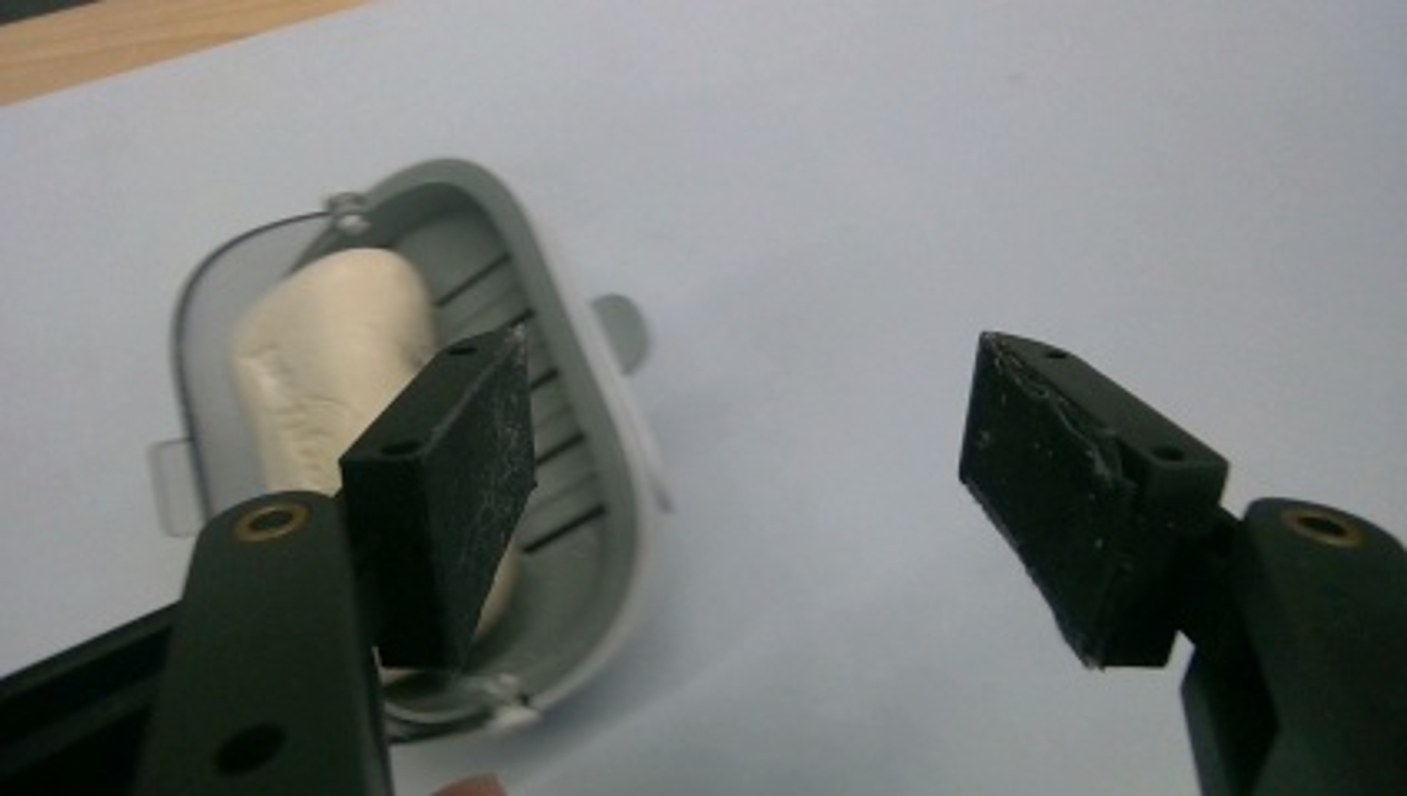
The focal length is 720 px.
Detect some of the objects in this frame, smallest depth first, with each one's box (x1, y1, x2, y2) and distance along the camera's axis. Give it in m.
1. white soap bar: [232, 249, 518, 633], 0.150 m
2. gray plastic soap dish: [153, 163, 667, 740], 0.158 m

